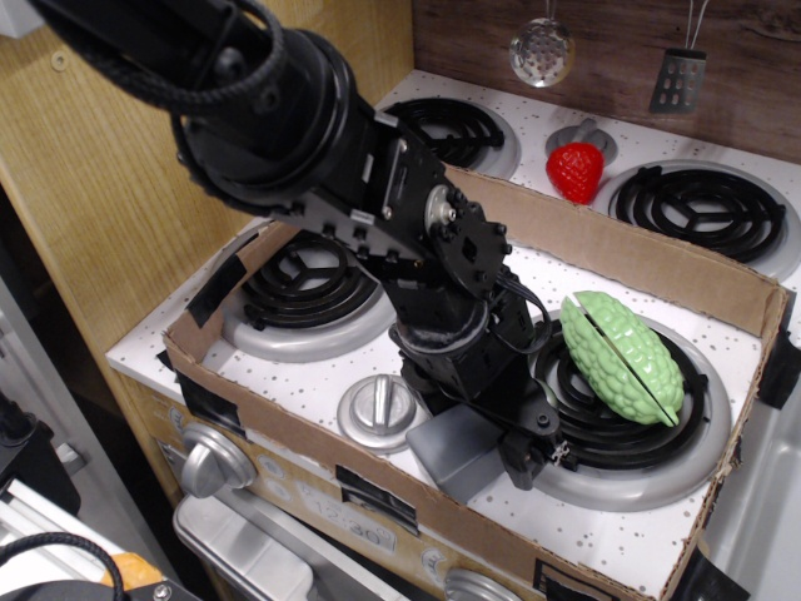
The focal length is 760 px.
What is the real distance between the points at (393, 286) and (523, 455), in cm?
10.3
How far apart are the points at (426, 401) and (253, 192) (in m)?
0.216
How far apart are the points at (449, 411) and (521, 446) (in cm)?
7.7
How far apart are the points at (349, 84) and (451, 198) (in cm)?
7.8
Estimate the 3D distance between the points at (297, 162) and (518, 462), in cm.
19.9
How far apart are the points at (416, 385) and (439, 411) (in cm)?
3.2
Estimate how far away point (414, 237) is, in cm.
24.9
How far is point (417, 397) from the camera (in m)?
0.392
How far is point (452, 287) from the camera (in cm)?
29.0
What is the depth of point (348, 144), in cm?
21.8
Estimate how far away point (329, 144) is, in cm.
18.9
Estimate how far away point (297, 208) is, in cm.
22.6
